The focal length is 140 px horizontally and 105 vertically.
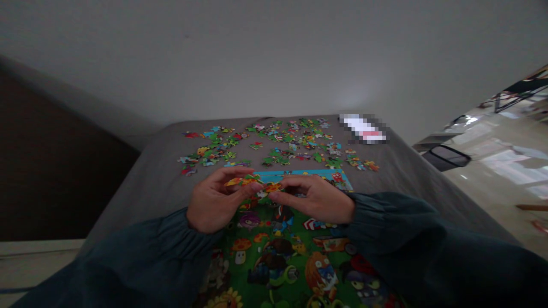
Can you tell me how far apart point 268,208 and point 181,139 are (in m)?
0.320

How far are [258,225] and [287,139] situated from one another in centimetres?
27.5

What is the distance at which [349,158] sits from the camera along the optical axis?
352 millimetres

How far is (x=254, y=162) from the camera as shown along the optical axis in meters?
0.329

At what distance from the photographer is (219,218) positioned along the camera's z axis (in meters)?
0.165

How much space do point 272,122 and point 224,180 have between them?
0.312 metres

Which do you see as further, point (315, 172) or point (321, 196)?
point (315, 172)

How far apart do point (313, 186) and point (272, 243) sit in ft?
0.461

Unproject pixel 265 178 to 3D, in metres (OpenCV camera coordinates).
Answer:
(-0.026, 0.068, 0.294)

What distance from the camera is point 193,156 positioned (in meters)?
0.331

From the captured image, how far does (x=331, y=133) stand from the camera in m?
0.421

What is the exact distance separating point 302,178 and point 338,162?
0.618ft

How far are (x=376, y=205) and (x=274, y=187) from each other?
0.443 ft

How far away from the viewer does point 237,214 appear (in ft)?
0.787

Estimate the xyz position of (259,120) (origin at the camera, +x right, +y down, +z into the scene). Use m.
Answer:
(-0.059, -0.145, 0.441)

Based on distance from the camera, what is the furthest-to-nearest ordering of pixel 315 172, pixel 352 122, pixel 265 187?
1. pixel 352 122
2. pixel 315 172
3. pixel 265 187

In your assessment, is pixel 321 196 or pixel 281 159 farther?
pixel 281 159

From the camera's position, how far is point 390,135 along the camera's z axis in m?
0.409

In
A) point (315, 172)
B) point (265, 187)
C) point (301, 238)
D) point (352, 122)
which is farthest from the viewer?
point (352, 122)

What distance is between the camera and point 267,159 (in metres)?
0.337

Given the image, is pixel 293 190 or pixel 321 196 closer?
pixel 321 196

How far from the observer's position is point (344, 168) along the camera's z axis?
1.077ft

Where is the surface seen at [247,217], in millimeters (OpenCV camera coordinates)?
(-54, 145, 237)
